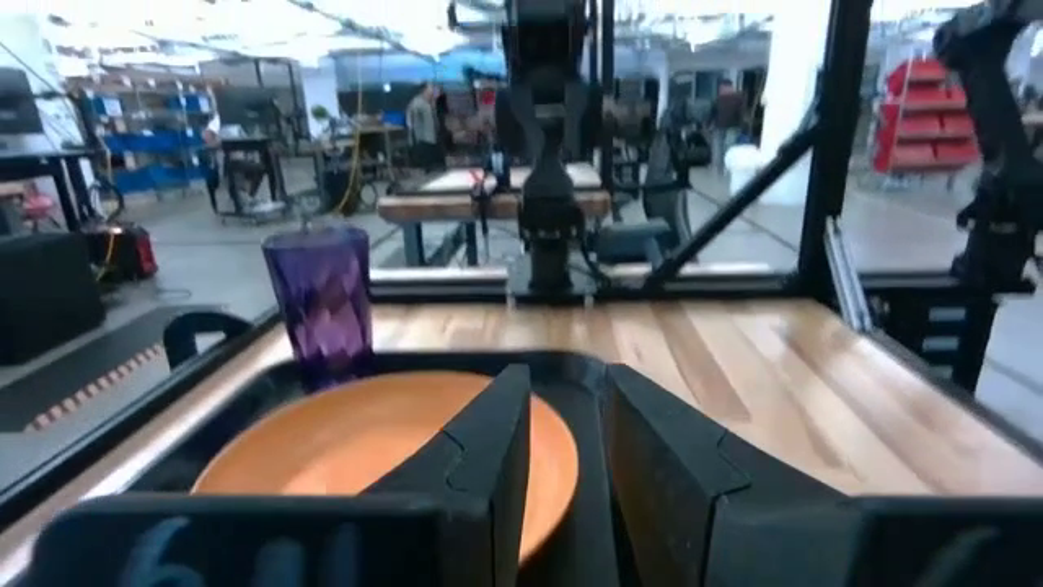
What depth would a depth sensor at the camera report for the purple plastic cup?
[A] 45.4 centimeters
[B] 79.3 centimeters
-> A
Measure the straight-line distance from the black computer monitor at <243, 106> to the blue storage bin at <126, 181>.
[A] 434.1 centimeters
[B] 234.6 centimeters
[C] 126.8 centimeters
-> C
